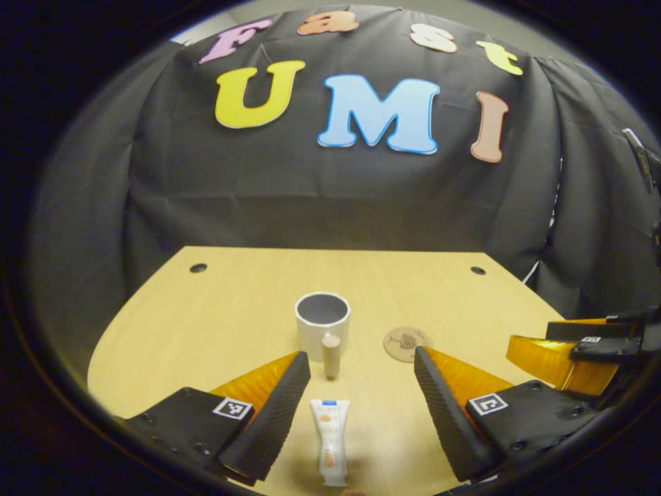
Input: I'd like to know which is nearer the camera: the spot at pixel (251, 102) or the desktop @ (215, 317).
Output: desktop @ (215, 317)
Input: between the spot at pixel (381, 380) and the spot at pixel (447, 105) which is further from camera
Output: spot at pixel (447, 105)
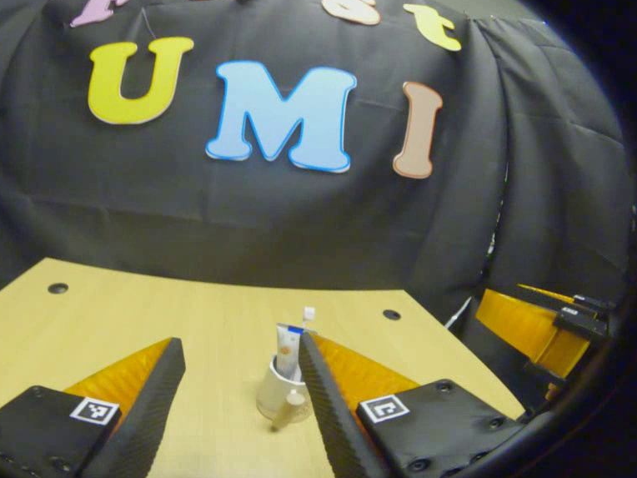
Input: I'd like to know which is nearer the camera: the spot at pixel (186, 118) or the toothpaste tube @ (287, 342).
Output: toothpaste tube @ (287, 342)
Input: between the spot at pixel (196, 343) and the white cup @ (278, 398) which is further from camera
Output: spot at pixel (196, 343)
